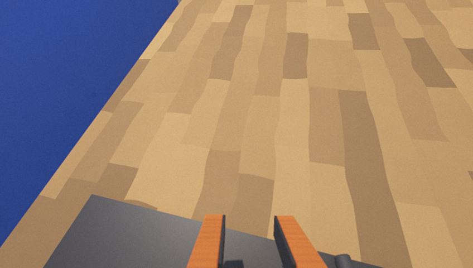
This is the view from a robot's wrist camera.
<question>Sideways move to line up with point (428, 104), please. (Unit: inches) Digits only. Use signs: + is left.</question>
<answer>-6.7</answer>
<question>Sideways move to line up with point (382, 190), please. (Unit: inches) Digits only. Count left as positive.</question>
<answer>-3.8</answer>
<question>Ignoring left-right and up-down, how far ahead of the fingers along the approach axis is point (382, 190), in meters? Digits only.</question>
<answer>0.036</answer>
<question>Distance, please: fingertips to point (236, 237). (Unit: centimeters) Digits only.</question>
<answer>2.9</answer>
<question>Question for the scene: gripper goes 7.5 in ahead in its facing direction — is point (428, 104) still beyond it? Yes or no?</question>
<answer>No.</answer>
